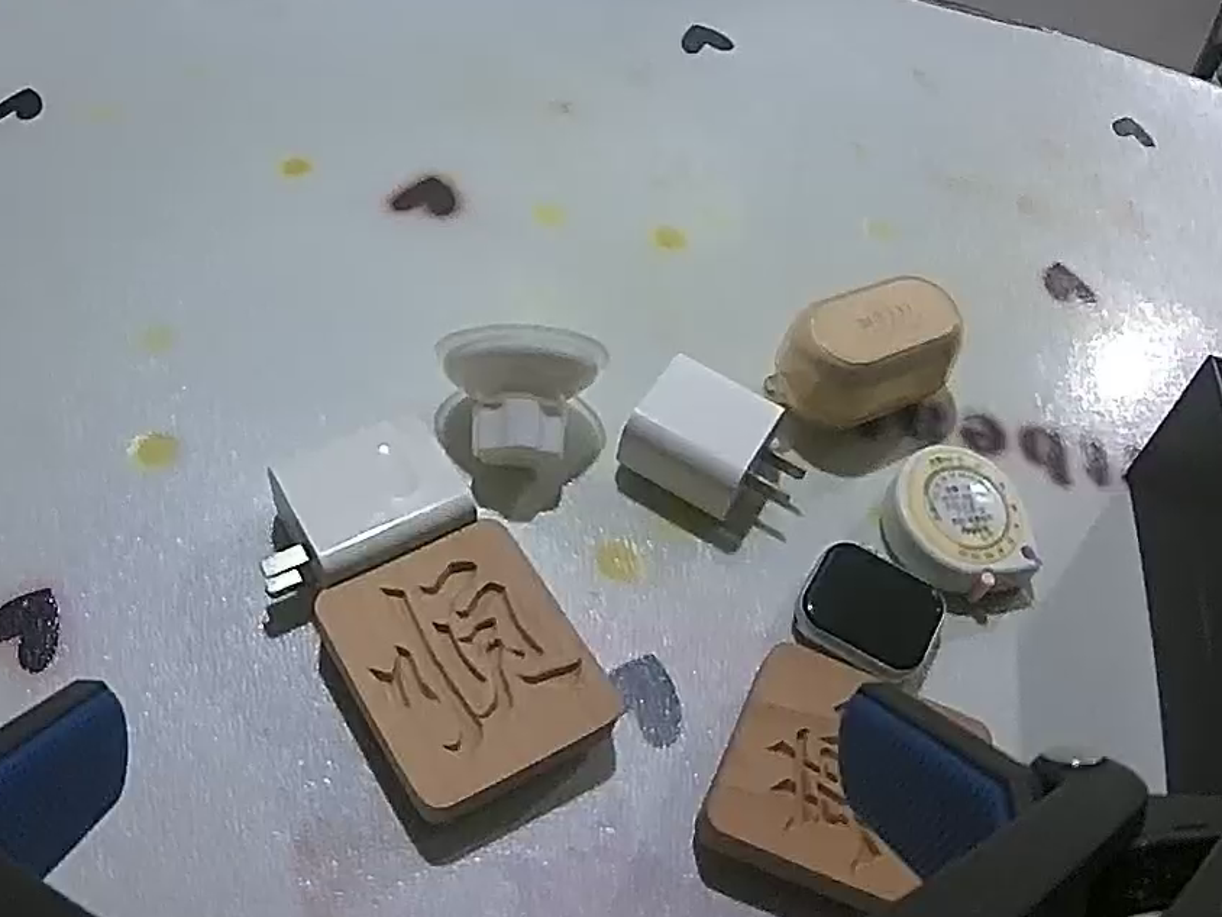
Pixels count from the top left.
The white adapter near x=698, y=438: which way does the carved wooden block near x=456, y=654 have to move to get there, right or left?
right
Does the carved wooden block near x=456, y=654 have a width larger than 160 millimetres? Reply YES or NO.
NO
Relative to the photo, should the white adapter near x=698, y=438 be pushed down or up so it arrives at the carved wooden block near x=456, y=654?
down
